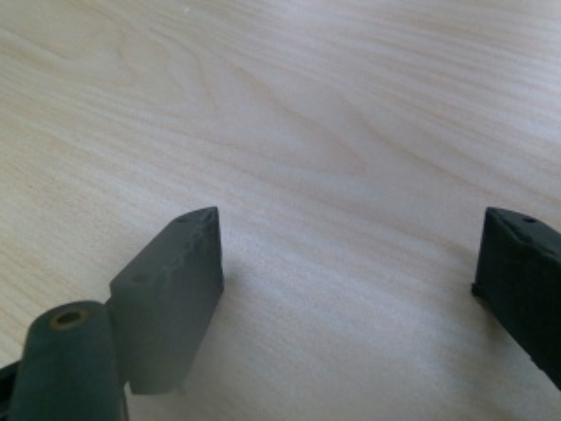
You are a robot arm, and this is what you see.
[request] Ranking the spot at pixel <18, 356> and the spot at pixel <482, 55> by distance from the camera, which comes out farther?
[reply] spot at pixel <482, 55>
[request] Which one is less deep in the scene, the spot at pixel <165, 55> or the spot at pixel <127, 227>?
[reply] spot at pixel <127, 227>
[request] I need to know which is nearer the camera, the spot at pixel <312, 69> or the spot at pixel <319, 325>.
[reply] spot at pixel <319, 325>
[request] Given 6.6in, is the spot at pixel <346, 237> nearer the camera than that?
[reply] yes
